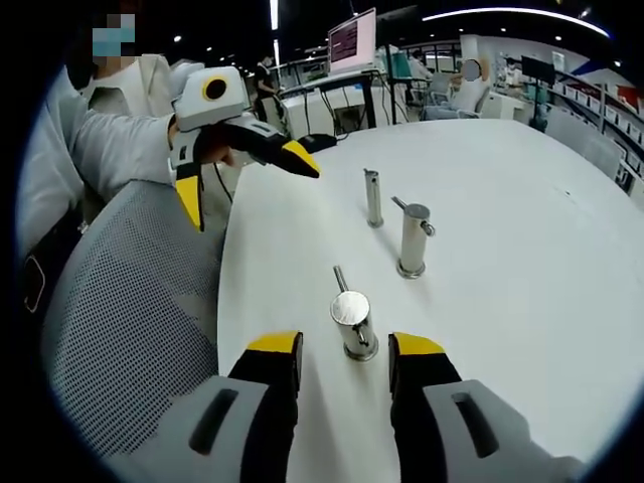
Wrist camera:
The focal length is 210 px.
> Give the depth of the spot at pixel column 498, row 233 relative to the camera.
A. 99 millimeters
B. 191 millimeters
B
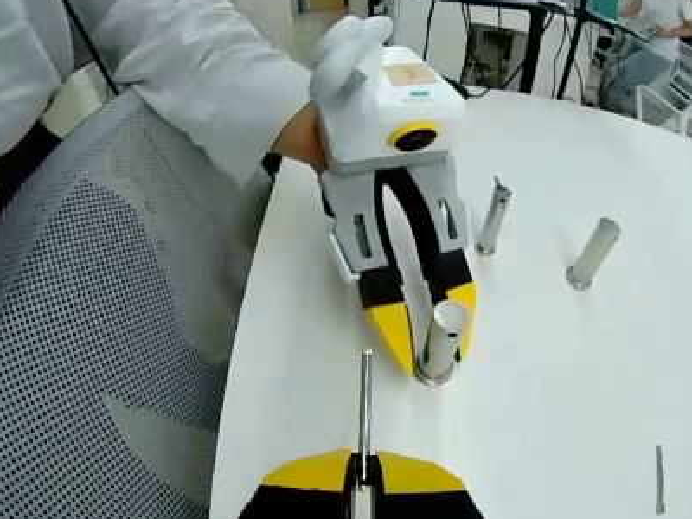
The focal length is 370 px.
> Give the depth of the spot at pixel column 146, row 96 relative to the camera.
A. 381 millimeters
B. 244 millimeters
B
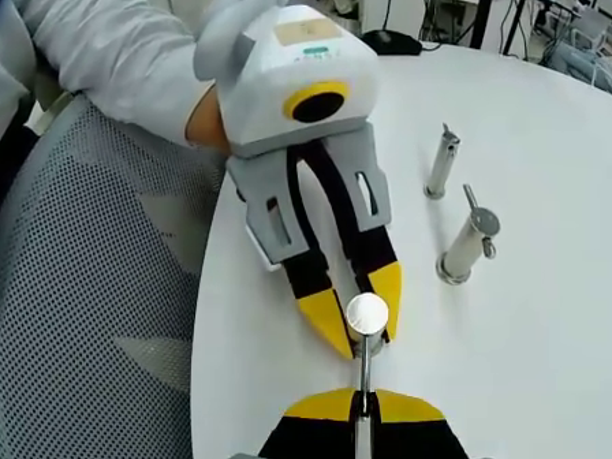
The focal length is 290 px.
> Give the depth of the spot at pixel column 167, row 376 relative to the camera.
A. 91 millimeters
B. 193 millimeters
B
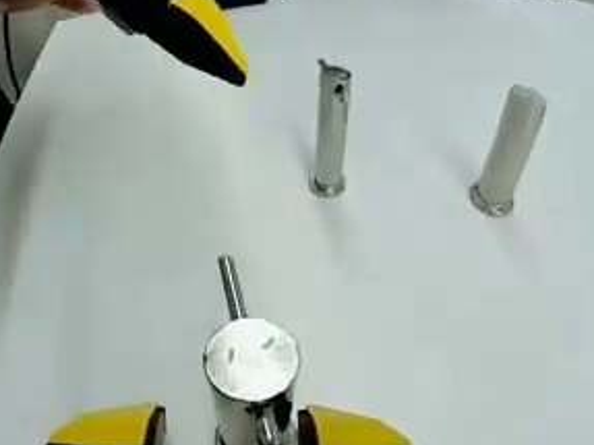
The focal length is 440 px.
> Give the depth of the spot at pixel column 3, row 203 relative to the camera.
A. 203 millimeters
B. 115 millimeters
A
